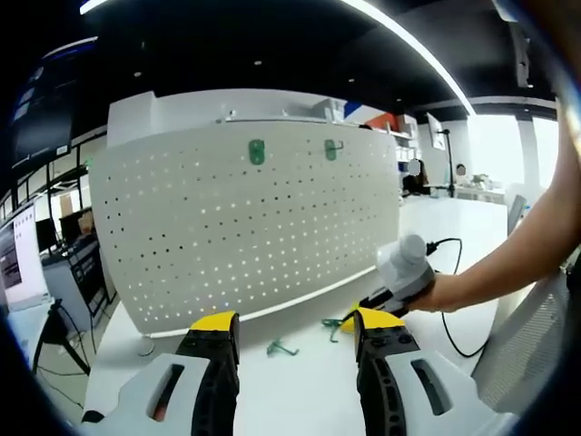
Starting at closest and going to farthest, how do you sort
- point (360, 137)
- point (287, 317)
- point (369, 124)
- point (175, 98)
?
1. point (287, 317)
2. point (360, 137)
3. point (175, 98)
4. point (369, 124)

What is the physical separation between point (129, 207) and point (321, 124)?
1.281 ft

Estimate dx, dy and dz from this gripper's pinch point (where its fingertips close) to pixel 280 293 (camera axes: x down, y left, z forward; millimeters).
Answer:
(98, 25, 255)

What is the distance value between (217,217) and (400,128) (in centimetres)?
496.7

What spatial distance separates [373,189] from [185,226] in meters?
0.419

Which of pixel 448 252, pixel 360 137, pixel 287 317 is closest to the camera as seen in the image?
pixel 287 317

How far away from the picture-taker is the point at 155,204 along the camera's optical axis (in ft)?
0.827

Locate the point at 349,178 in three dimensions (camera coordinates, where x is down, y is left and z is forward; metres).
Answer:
(-0.096, -0.122, 0.406)

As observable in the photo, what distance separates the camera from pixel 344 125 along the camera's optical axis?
0.380 meters

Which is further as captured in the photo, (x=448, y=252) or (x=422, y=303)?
(x=448, y=252)

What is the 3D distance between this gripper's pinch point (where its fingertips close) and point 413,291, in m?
0.180

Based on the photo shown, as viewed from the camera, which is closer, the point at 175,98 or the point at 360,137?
the point at 360,137

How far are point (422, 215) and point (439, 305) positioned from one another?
3.162 ft

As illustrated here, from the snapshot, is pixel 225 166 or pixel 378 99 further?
pixel 378 99

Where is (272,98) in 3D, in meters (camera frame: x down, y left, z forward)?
(-1.987, 0.334, 2.639)

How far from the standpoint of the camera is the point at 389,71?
216.8cm

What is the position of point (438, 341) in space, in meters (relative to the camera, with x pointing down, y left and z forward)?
(0.200, -0.242, 0.206)

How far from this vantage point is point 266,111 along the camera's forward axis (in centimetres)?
265.1

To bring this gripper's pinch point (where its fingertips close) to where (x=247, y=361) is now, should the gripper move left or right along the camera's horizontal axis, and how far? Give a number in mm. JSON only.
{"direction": "left", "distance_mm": 72}

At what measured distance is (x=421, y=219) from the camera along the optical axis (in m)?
0.884

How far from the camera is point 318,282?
419 mm

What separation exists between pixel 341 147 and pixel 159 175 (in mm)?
357

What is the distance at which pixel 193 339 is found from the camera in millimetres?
70

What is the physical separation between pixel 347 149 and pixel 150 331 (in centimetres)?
57.8

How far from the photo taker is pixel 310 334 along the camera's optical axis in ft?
0.986

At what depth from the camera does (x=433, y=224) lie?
0.771 metres

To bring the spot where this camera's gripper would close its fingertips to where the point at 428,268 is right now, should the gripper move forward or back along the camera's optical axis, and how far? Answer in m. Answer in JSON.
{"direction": "forward", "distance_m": 0.072}
